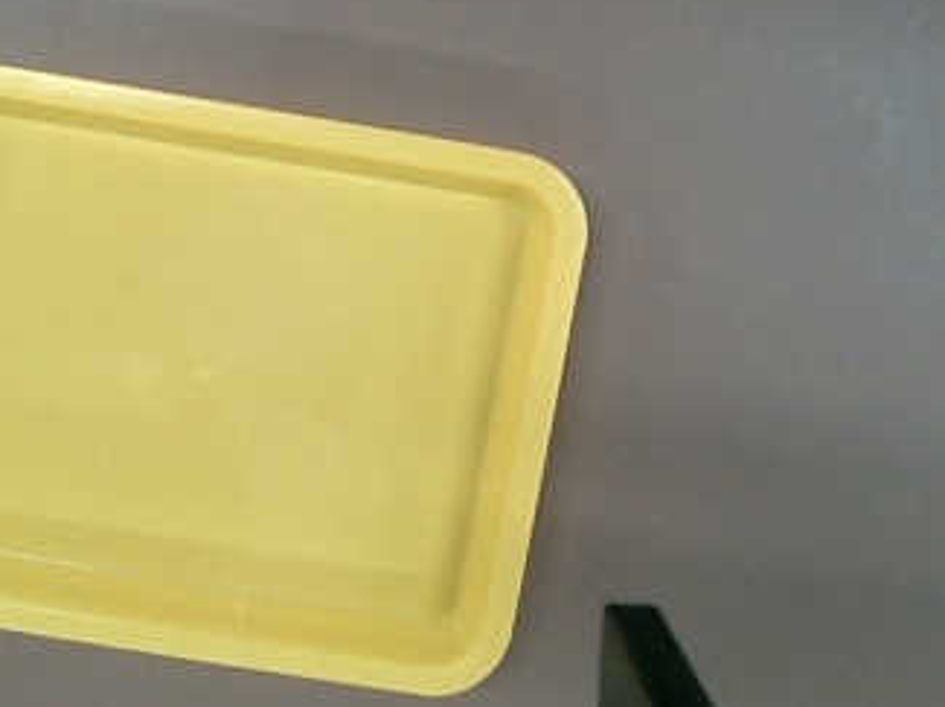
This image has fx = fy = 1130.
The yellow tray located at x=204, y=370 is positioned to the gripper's left.
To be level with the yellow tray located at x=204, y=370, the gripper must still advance 15.1 inches.
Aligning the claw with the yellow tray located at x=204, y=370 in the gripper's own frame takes 2.3 inches to the left and 2.4 inches down.
